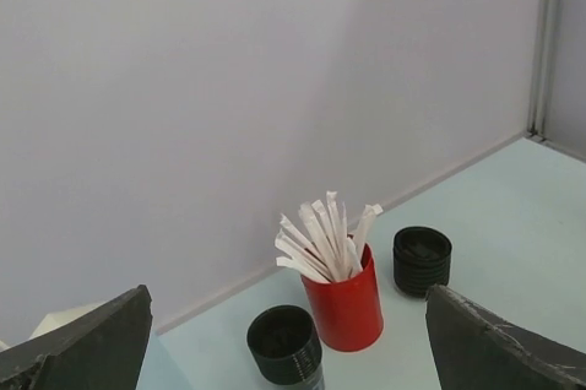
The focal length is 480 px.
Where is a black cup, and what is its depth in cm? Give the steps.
Pixel: (269, 339)
Opposite edges: (261, 372), (319, 343)
Size in the image = sqrt((319 - 261)^2 + (372 - 343)^2) = 65 px
True size: about 8.2 cm
Depth = focal length * true size / size in the image = 480 * 8.2 / 65 = 60.6 cm
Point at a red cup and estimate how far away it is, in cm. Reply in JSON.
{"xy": [345, 308], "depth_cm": 67.2}
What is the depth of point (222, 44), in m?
0.674
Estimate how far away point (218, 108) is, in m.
0.720
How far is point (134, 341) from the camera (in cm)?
13.4
